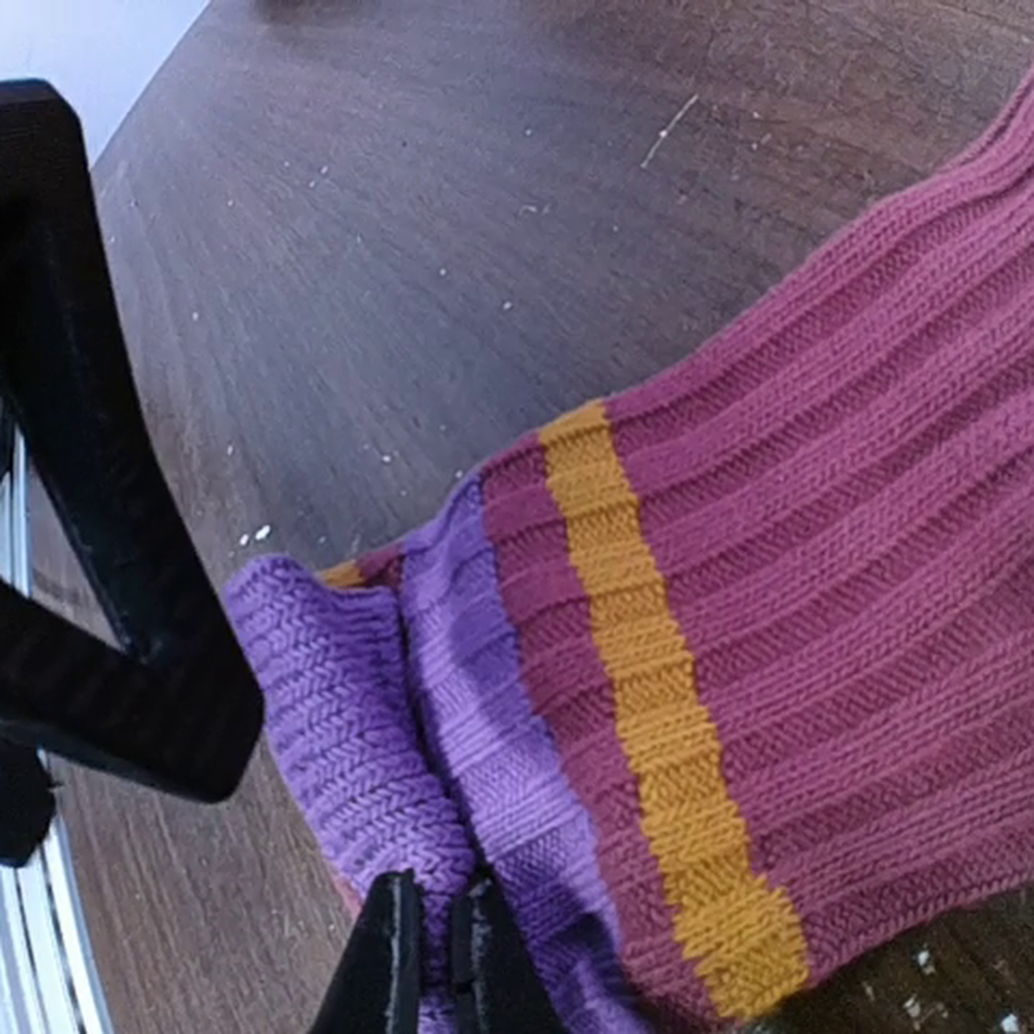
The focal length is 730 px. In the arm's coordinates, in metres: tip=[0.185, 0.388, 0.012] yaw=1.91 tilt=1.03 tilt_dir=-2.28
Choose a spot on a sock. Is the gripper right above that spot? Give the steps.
Sock: pixel (733, 666)
Spot straight below the gripper: (469, 899)
Error right in the picture ~ 0.045 m
Error up in the picture ~ 0.026 m
Picture right, in the arm's axes = (cos(yaw), sin(yaw)) = (cos(1.91), sin(1.91)) = (-0.333, 0.943)
Picture up, in the arm's axes = (-sin(yaw), cos(yaw)) = (-0.943, -0.333)
Move = error right * picture right + error up * picture up = 0.045 * (-0.333, 0.943) + 0.026 * (-0.943, -0.333) = (-0.040, 0.034) m
New position = tip + move = (0.185, 0.388) + (-0.040, 0.034) = (0.145, 0.422) m
Distance to move = sqrt((-0.040)**2 + 0.034**2) = 0.052 m
Lined up (within 0.02 m)? 0.052 >= 0.02, so no
